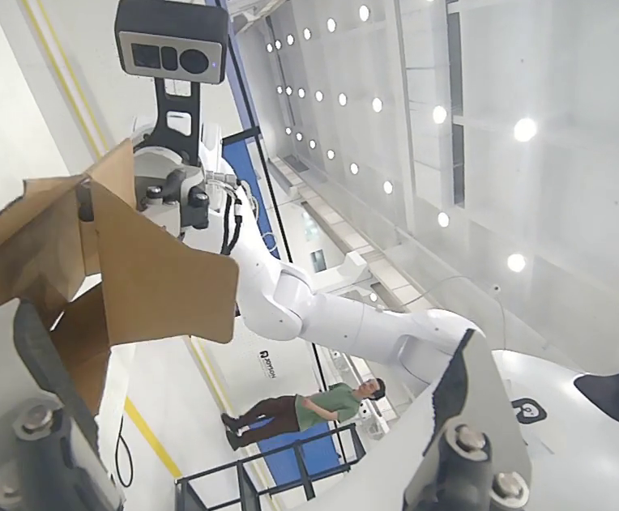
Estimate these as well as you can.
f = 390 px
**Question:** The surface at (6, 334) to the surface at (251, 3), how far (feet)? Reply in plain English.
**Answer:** The distance is about 21.3 feet.

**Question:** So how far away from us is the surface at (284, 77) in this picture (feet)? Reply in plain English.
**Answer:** I'd say 21.3 feet.

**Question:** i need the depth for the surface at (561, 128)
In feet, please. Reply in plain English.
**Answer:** 12.1 feet.

